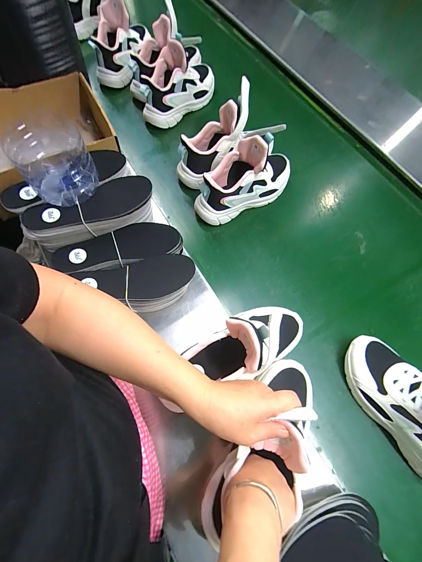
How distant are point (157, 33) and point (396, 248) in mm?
759

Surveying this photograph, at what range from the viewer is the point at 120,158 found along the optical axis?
0.47 metres

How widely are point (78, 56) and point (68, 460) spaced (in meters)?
0.73

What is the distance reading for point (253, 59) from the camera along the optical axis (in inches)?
29.40

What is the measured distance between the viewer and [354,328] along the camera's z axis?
0.48 meters

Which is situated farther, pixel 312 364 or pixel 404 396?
pixel 312 364

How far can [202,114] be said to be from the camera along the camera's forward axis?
2.267 ft

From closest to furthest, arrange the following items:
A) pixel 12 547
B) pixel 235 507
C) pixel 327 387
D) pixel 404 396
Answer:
pixel 12 547, pixel 235 507, pixel 404 396, pixel 327 387

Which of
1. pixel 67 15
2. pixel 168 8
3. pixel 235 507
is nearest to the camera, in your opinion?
pixel 235 507

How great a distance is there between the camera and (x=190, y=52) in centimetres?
71.0

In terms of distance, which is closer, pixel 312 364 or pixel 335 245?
pixel 312 364

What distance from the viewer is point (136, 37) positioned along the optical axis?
685 mm

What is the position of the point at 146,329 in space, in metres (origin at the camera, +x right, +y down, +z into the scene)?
(-0.069, 0.052, 0.272)

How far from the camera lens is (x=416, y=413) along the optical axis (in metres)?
0.37

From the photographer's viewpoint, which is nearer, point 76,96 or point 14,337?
point 14,337

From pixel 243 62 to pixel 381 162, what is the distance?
0.51m

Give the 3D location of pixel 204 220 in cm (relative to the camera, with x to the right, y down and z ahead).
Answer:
(-1.5, -13.1, 54.5)

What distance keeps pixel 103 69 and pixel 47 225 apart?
52.6cm

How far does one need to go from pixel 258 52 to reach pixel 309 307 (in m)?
0.77

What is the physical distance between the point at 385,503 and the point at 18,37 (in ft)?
3.36

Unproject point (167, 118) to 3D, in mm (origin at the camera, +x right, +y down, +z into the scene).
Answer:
(-108, -402, 628)

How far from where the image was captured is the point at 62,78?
52.0cm

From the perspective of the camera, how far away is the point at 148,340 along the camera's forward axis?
0.26 m
